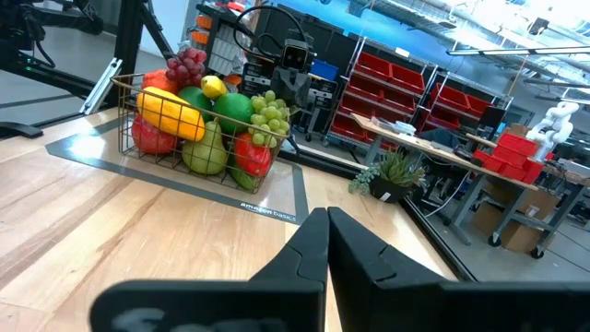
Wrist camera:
Prompt: Roughly how long would you say the produce at x=152, y=105 is?
Response: Around 11.2cm.

Prompt: Quick one: depth of the red apple at x=154, y=142?
Response: Around 48.8cm.

Prompt: Of the two, the heaped basket at x=234, y=165 and the produce at x=152, y=105, which is closest to the camera?
Response: The produce.

